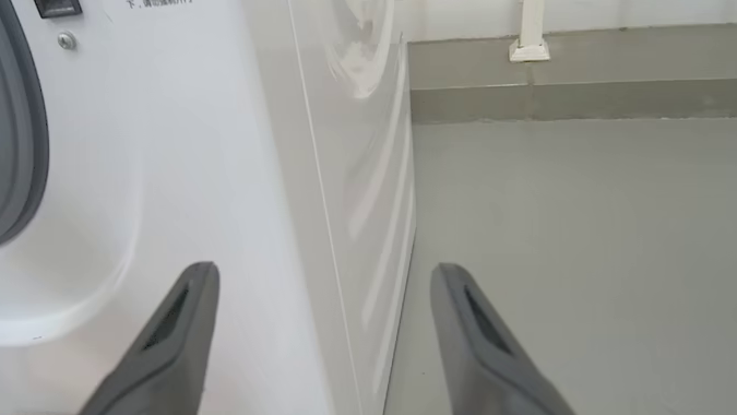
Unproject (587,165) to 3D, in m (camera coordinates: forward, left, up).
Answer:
(0.875, -0.335, 0.066)

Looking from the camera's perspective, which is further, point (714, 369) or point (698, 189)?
point (698, 189)

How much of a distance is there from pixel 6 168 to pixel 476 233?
0.604 metres

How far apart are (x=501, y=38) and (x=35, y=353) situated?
0.958 m

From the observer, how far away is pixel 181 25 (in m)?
0.197

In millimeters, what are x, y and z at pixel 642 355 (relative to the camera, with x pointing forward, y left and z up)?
(588, -278, -152)

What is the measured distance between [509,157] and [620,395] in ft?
1.456

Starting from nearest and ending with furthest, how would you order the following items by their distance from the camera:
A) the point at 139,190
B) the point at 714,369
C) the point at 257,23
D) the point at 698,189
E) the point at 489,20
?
the point at 257,23 → the point at 139,190 → the point at 714,369 → the point at 698,189 → the point at 489,20

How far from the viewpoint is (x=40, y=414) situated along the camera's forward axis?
42.4cm

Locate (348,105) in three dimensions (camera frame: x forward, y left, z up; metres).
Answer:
(0.337, 0.014, 0.065)

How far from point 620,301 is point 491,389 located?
2.087ft

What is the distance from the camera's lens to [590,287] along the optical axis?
2.209 feet

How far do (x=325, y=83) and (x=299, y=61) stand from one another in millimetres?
42

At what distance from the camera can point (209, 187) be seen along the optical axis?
244 millimetres

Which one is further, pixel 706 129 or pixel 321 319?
pixel 706 129

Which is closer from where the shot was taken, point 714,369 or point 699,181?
point 714,369

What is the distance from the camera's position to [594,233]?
0.751m

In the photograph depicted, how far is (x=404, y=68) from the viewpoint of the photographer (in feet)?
1.902

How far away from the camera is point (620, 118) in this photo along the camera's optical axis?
0.979 meters

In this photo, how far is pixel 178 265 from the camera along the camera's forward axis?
0.280 meters

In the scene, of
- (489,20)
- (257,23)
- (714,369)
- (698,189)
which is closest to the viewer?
(257,23)

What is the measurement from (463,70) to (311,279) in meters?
0.796

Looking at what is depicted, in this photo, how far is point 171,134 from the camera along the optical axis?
0.752ft
